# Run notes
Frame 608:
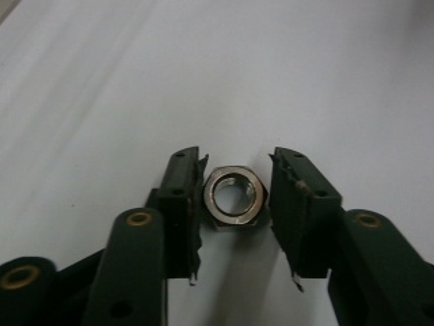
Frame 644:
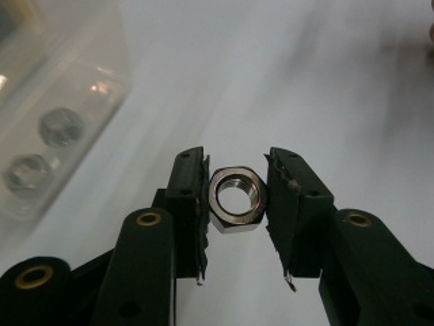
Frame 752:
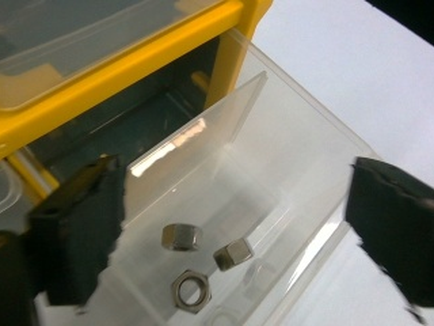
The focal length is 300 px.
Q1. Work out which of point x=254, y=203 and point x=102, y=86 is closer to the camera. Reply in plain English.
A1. Point x=102, y=86 is the nearer one.

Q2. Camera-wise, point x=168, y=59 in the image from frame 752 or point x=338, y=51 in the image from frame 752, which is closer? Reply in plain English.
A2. Point x=168, y=59 in the image from frame 752 is in front.

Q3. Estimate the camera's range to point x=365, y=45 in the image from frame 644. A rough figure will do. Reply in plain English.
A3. Roughly 0.26m.

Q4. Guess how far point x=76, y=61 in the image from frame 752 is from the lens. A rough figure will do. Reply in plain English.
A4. It's about 0.10m away.

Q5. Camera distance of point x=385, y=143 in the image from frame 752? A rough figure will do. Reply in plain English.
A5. Estimated at 0.28m.

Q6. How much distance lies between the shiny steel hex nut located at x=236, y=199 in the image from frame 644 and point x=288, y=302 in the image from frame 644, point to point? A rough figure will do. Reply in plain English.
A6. About 0.06m, straight-line.

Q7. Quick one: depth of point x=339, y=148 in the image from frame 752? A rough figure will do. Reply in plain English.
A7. I'd say 0.15m.

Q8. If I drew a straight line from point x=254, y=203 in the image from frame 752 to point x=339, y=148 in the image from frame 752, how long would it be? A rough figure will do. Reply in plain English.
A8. I get 0.09m.

